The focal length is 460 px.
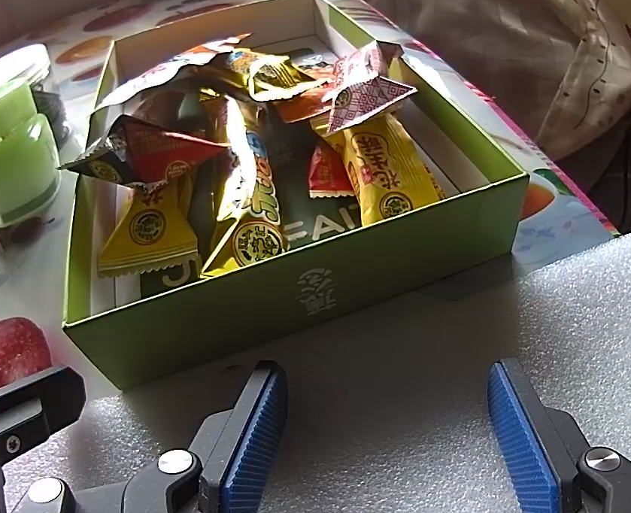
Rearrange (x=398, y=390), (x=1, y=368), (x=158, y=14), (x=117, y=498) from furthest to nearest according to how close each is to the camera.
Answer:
(x=158, y=14) → (x=1, y=368) → (x=398, y=390) → (x=117, y=498)

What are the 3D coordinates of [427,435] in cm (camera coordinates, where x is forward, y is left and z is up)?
(11.5, -2.9, -4.8)

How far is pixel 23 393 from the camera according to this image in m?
0.110

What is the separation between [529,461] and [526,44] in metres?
0.577

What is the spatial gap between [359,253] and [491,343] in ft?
0.159

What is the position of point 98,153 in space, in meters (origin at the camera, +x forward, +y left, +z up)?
(0.148, 0.077, 0.036)

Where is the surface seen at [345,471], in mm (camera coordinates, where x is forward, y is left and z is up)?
(113, -7, -56)

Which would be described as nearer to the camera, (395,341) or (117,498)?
(117,498)

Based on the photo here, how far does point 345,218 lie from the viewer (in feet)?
0.591

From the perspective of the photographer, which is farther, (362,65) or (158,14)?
(158,14)

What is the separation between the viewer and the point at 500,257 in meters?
0.157

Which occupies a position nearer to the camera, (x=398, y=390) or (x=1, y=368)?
(x=398, y=390)

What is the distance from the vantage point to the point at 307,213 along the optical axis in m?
0.185

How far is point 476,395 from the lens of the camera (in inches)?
4.74

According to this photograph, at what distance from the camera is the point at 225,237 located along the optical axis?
0.486 feet

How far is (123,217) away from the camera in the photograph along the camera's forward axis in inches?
6.68

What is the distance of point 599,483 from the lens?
6.2cm

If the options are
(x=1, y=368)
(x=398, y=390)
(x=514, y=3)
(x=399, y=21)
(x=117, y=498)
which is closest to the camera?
(x=117, y=498)

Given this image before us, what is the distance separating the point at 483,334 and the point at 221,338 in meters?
0.079

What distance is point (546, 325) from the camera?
130 millimetres

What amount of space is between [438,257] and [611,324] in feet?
0.202

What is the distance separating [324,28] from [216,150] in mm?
172

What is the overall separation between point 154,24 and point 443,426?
462mm
